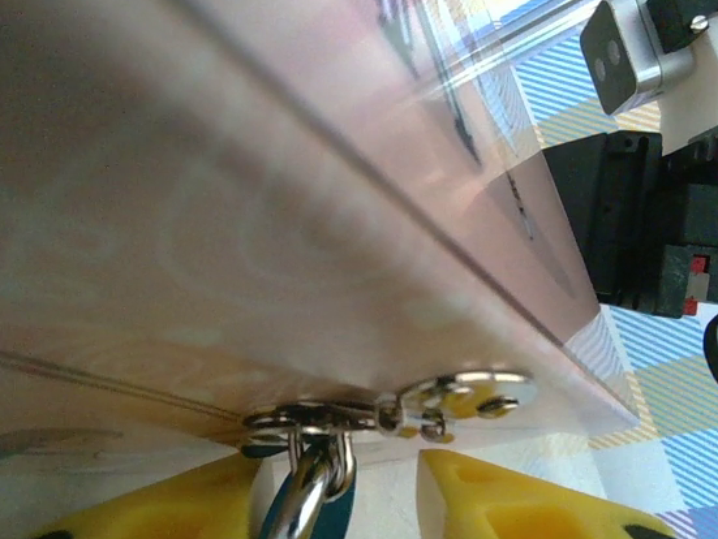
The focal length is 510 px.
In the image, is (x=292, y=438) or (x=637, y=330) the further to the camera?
(x=637, y=330)

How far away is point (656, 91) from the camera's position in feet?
0.686

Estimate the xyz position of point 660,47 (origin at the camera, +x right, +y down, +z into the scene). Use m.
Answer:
(0.115, -0.085, 0.200)

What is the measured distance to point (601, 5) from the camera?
0.216 metres

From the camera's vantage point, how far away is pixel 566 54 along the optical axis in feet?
2.310

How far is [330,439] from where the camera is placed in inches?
3.03

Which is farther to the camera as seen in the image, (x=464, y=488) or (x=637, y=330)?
(x=637, y=330)

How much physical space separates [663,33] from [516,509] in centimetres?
20.1

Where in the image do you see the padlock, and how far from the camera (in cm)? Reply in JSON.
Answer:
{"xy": [304, 514], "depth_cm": 7.0}

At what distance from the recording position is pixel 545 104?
0.714m

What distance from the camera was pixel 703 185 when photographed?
0.166 m

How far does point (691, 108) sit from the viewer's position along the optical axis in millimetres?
200

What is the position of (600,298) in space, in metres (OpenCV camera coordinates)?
(0.096, 0.012, 0.207)

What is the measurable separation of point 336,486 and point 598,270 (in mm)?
158

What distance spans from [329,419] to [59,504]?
0.051m

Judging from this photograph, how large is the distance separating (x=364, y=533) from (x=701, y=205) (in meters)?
0.150

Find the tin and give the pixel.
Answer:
(193, 228)

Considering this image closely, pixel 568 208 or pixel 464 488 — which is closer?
pixel 464 488

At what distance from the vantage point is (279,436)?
7.9 centimetres
